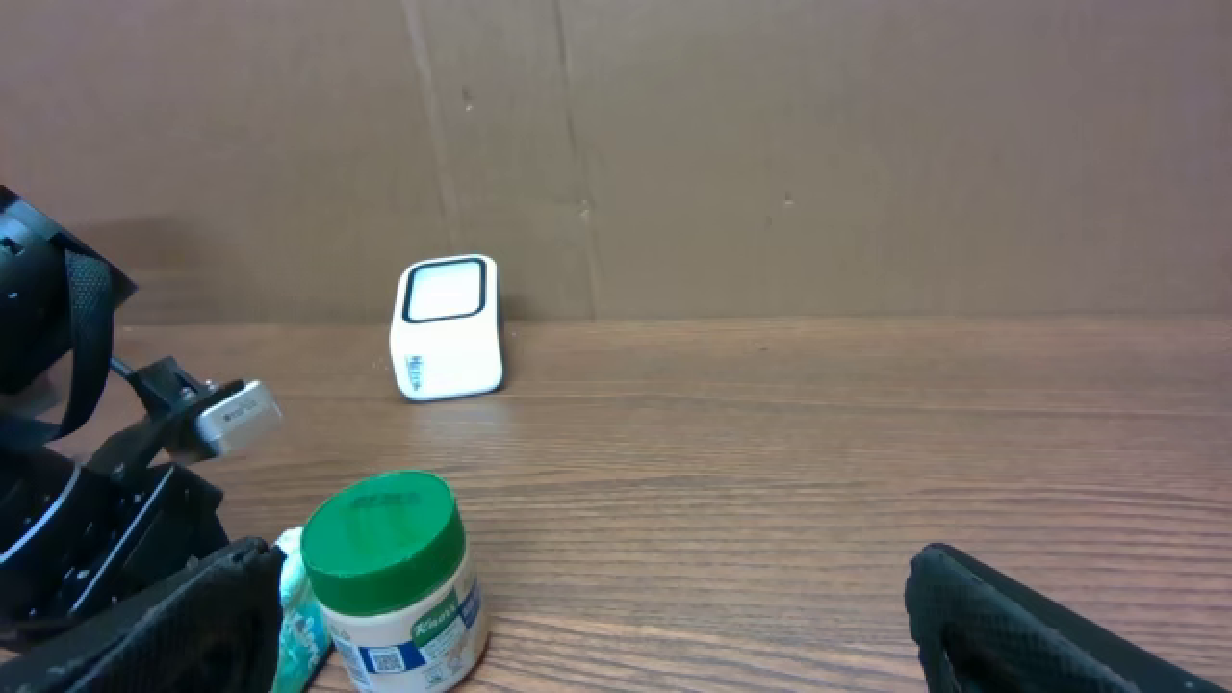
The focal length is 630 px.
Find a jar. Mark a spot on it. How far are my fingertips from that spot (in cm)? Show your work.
Where the fingertips would meet: pixel (609, 573), depth ≈ 9.5 cm
Jar: pixel (387, 551), depth ≈ 24.8 cm
Ahead = object depth - fingertip depth = 24.8 - 9.5 = 15.3 cm
Right of the fingertips ≈ -8.9 cm
Down from the fingertips ≈ 4.8 cm
Total distance = √(ahead² + right² + down²) = √(15.3² + (-8.9)² + 4.8²) = 18.3 cm
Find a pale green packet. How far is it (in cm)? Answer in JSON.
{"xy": [301, 636], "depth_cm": 28.6}
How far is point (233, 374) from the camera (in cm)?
62.7
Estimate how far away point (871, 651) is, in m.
0.28
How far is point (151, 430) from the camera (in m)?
0.29
